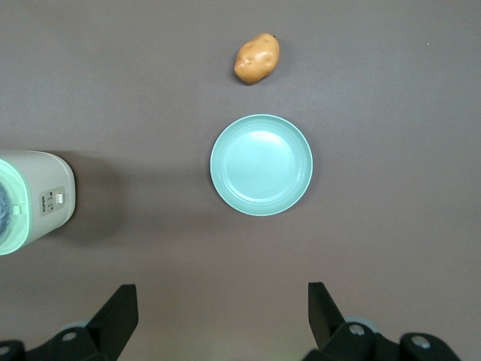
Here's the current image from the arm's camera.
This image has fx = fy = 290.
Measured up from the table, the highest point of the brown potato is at 2.2 inches.
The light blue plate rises 0.8 inches from the table.
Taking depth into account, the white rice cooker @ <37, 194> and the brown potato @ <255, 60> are 16.9 inches apart.
